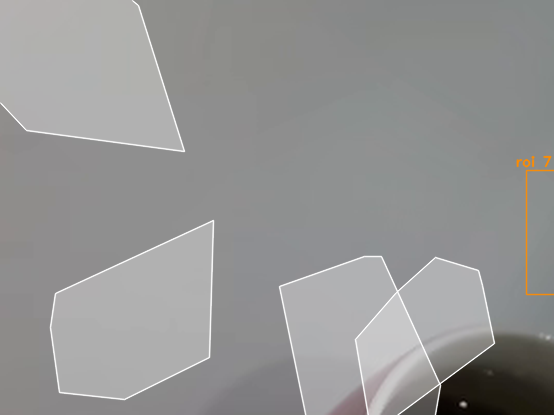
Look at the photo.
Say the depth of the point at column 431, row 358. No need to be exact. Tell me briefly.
Looks like 0.29 metres.
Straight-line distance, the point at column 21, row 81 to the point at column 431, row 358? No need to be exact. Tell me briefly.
0.18 metres
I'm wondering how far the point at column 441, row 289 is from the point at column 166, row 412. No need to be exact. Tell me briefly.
Around 0.10 metres.
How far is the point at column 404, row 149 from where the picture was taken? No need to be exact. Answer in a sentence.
The point at column 404, row 149 sits about 0.43 metres away.
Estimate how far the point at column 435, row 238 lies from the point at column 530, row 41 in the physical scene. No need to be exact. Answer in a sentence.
It's about 0.10 metres.
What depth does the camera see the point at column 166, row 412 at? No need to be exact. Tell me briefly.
Approximately 0.36 metres.
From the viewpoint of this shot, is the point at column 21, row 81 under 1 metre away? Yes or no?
yes
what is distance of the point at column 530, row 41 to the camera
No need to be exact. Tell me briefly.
Depth: 0.46 metres.
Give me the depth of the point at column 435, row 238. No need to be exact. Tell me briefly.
Maybe 0.41 metres.
